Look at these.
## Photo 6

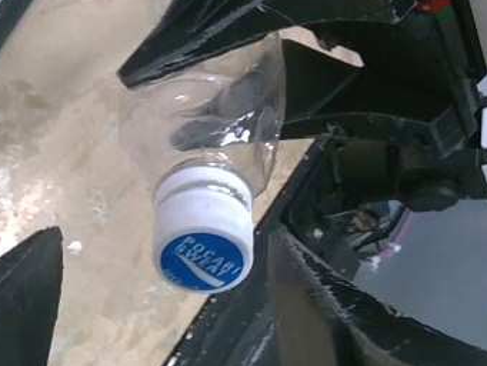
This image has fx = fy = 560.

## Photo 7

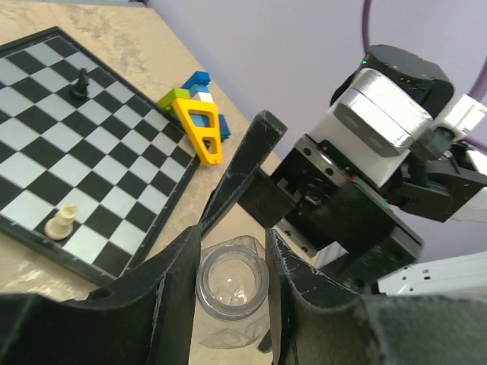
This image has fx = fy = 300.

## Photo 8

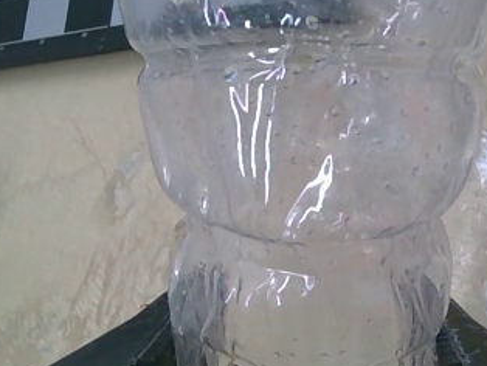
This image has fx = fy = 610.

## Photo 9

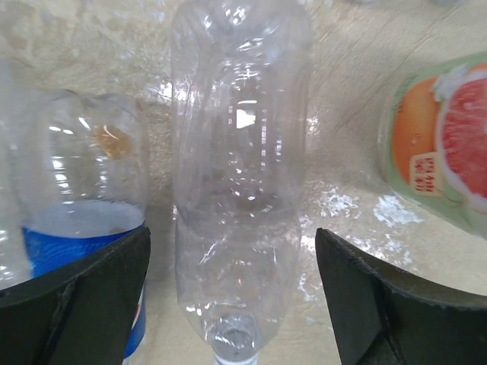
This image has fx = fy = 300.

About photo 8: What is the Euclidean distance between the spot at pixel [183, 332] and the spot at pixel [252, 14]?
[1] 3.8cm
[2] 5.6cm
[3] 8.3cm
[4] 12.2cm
2
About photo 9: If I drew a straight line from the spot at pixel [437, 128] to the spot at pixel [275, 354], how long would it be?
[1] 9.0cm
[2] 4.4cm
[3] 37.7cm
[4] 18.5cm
4
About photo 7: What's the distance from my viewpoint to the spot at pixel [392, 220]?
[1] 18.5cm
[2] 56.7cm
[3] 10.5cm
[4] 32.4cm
1
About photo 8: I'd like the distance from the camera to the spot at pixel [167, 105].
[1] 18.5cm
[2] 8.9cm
2
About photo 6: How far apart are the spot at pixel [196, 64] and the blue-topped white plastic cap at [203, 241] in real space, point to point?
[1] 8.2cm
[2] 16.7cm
1
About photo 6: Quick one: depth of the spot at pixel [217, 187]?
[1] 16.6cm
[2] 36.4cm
1
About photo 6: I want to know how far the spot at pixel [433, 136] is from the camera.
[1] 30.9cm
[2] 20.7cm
2
